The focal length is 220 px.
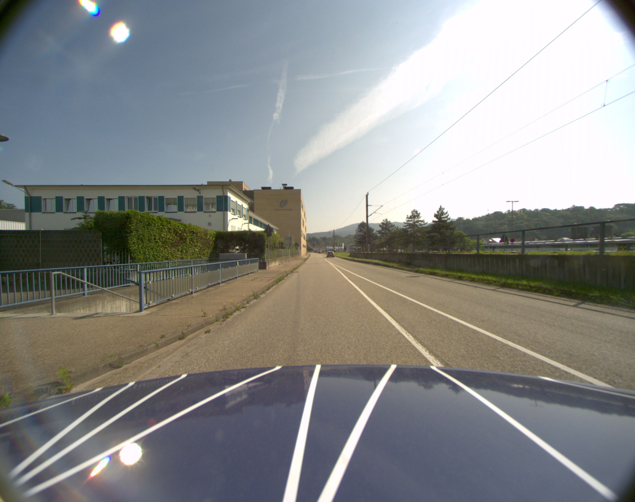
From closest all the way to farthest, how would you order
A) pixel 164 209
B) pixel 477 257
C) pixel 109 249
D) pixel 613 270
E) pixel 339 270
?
pixel 613 270 < pixel 109 249 < pixel 477 257 < pixel 339 270 < pixel 164 209

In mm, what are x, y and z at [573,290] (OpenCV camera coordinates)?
(7636, 1114, 6676)

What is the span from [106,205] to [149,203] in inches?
164

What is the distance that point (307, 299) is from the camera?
312 inches

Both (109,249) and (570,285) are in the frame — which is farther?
(109,249)

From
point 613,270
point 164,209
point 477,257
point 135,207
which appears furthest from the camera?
point 135,207

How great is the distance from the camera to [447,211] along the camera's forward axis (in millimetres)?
46008

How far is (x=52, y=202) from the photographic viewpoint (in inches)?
910

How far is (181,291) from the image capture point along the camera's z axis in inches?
279

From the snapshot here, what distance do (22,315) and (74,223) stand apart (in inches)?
979

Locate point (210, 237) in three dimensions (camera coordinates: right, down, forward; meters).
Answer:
(-8.28, -1.22, 17.07)

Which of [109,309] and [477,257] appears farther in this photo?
[477,257]

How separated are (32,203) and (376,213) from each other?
131 ft

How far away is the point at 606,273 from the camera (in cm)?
629

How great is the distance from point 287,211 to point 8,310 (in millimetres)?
56272

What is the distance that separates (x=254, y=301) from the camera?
7.62m

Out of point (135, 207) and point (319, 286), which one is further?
point (135, 207)

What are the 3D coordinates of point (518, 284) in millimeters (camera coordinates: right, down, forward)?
(7307, 1144, 8152)

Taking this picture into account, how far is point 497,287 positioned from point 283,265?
19981mm

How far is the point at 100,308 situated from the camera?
7.81 meters

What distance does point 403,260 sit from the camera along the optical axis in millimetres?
19846

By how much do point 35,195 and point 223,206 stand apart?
19.3 meters

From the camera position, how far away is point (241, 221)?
88.7ft
